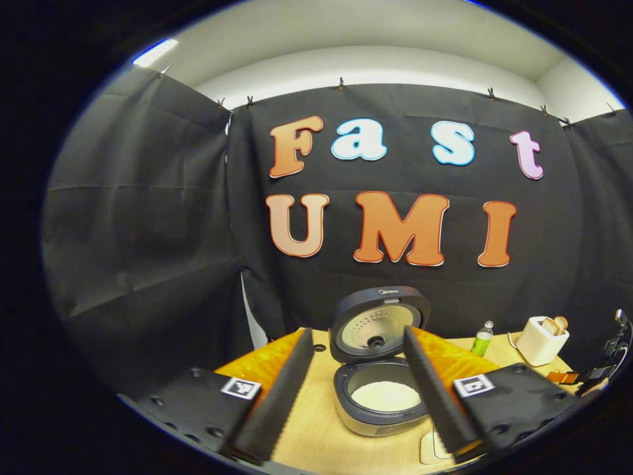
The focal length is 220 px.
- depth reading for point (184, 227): 79 cm
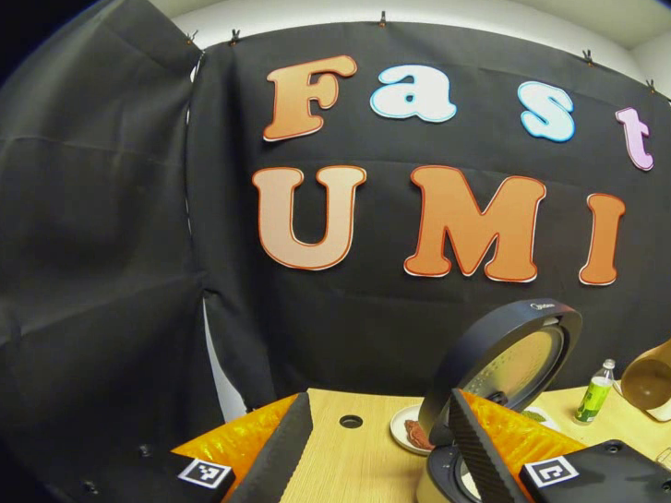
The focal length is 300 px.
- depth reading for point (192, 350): 82 cm
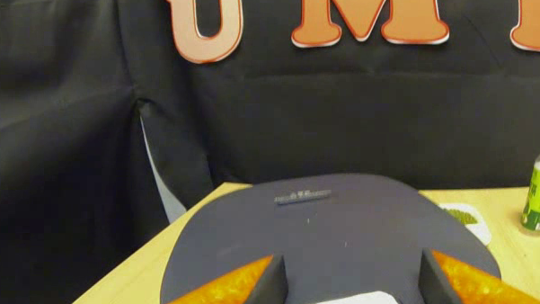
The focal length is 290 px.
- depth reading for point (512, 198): 47 cm
